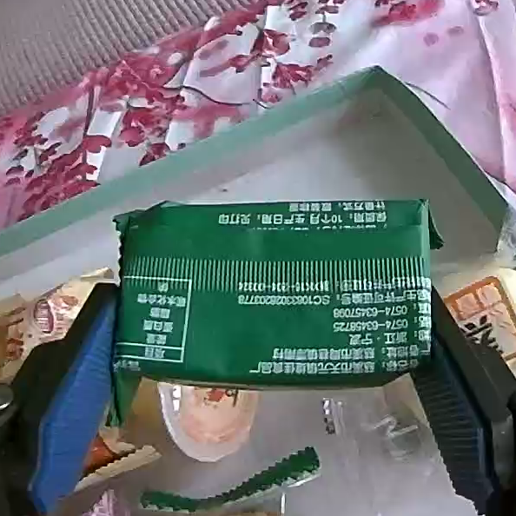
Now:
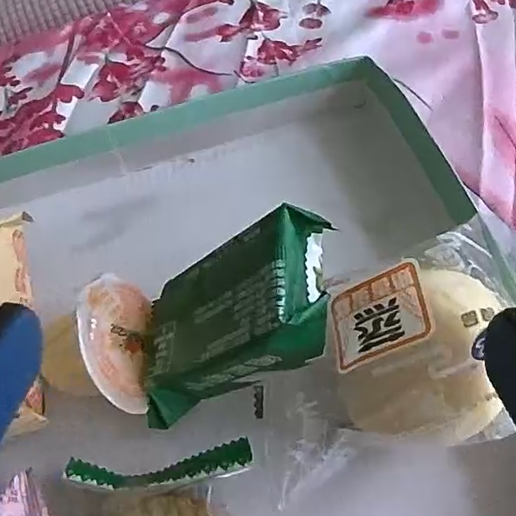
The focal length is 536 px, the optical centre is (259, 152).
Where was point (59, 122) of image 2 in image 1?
[91, 172]
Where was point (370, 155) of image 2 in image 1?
[395, 161]
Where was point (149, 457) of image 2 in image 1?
[221, 478]
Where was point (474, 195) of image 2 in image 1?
[500, 183]
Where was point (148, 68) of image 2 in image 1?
[169, 108]
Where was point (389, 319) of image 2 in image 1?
moved
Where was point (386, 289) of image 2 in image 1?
moved
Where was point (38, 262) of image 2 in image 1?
hidden
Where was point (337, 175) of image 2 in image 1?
[366, 185]
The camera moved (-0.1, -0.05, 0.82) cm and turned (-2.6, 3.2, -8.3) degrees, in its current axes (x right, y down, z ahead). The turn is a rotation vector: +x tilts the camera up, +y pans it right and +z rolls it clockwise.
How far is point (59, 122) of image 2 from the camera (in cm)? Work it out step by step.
Same point in image 1: (91, 172)
Lens distortion: too large to triangulate
Depth by eye ≈ 27.8 cm
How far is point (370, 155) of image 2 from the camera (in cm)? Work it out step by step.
Same point in image 1: (395, 161)
Lens distortion: small
Corrected for the turn = (395, 161) rotated by (2.6, -3.2, 8.3) degrees = (363, 154)
Disparity in x = 363 − 370 = -7 px, too small to triangulate
Depth by eye ≈ 23.7 cm
